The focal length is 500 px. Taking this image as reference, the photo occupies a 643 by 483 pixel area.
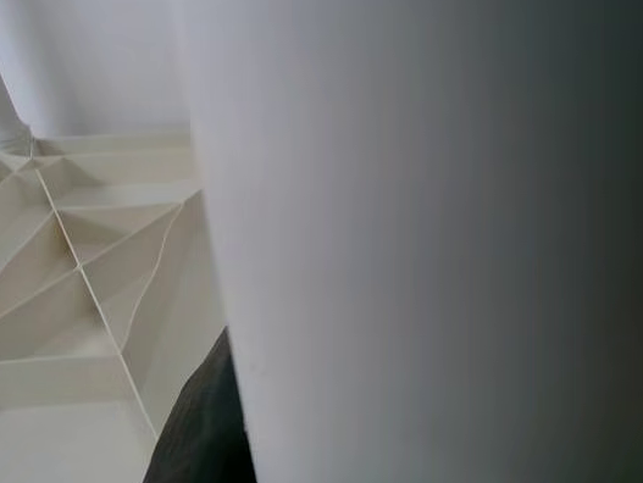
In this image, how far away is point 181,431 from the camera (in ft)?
0.21

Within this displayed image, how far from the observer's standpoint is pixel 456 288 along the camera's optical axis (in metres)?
0.05

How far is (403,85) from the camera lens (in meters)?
0.05

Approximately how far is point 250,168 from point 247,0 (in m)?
0.02

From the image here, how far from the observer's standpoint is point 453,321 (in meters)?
0.05

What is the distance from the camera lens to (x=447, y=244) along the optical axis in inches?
2.01

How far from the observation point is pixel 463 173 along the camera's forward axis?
48 millimetres

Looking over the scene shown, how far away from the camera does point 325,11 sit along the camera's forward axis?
4.8cm

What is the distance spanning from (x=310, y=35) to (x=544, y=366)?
0.04m

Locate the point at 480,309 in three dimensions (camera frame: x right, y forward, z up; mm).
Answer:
(17, 53, -7)

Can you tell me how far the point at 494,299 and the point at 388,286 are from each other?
0.46 inches

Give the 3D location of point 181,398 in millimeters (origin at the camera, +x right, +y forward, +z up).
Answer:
(-20, 70, -22)

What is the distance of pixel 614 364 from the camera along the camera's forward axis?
56 mm

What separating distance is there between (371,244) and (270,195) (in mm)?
13

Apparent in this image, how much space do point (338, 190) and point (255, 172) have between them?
0.01m

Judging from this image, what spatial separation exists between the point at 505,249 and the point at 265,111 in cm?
3.0

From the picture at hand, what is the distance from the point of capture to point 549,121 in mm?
45

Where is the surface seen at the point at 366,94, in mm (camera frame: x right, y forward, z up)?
(4, 48, 15)
